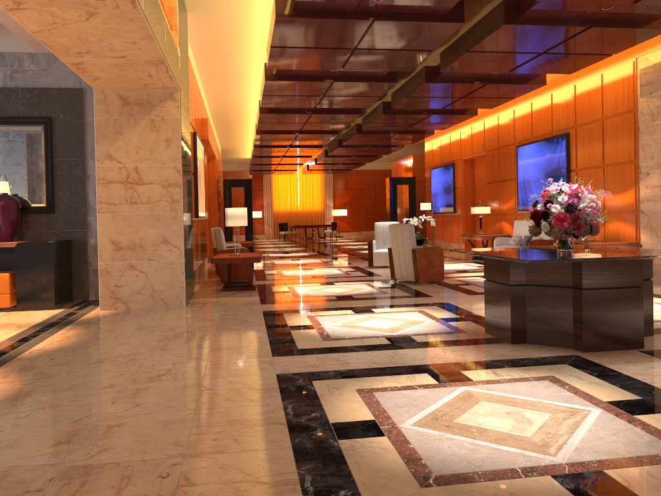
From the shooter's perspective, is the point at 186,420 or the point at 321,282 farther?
the point at 321,282

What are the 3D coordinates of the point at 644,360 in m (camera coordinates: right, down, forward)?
(2.28, 0.98, 4.15)

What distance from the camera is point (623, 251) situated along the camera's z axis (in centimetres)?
487

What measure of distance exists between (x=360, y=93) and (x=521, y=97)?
444cm

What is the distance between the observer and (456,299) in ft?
24.0

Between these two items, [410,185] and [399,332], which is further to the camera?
[410,185]

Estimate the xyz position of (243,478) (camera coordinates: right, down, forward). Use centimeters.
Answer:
(-37, 107, 241)

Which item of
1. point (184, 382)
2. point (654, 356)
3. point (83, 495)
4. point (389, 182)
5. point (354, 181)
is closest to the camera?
point (83, 495)

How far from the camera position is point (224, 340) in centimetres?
520

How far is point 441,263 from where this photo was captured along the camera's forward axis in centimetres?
909

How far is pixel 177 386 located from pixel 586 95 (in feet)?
30.0

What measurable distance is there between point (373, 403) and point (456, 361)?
114 cm

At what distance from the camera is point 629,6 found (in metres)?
6.40

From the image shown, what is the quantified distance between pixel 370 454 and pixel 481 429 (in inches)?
25.2

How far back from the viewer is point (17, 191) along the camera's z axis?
25.8ft

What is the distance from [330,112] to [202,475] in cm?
1033

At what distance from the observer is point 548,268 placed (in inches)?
184

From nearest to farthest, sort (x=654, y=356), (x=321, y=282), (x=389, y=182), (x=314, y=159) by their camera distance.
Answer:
1. (x=654, y=356)
2. (x=321, y=282)
3. (x=389, y=182)
4. (x=314, y=159)

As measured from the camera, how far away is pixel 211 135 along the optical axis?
12.8 m

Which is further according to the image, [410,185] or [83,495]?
[410,185]

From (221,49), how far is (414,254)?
5132 mm

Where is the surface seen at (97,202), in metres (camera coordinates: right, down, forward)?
(-2.87, -0.28, 7.05)

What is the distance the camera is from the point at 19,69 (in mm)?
7905
